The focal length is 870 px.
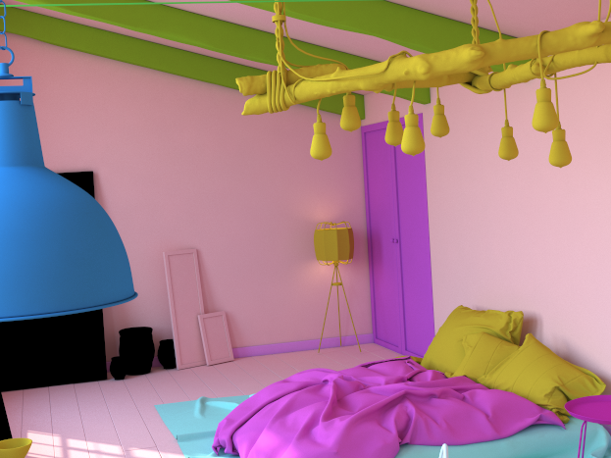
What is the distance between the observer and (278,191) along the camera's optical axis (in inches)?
395

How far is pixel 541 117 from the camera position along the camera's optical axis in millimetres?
3446

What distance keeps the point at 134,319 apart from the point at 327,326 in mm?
2247

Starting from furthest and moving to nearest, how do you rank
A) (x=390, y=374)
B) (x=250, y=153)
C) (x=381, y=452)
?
(x=250, y=153) → (x=390, y=374) → (x=381, y=452)

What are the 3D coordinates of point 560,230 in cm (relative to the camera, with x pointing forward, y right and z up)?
(664, 192, -1)

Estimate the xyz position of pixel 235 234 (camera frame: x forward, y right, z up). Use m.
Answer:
(9.91, -0.80, -0.07)

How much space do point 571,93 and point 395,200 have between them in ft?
11.0

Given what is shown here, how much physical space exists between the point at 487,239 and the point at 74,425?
3.90 m

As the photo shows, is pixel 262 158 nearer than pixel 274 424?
No

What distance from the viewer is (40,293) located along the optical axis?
1.70 meters

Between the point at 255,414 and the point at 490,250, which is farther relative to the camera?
the point at 490,250

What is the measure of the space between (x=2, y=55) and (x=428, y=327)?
5306mm

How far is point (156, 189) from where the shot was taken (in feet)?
31.5

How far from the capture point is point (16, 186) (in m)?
1.79

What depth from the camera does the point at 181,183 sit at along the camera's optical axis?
9700 mm

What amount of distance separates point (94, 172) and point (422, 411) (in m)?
5.01

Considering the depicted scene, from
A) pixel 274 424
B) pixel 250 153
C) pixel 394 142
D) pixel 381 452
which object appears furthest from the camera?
pixel 250 153

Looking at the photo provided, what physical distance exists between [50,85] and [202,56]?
1.69 m

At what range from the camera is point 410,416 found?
5785mm

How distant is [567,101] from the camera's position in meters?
6.43

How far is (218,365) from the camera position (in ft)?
31.4

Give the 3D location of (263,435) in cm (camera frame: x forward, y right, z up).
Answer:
(596, -29, -140)
